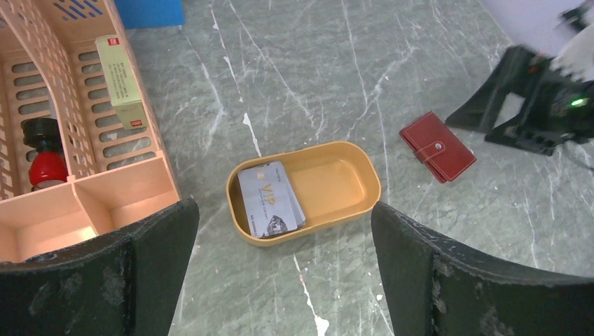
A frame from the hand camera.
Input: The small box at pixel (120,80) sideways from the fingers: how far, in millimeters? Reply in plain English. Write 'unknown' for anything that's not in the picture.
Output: The side offset from the fingertips to the small box at pixel (120,80) works out to 211 mm left.
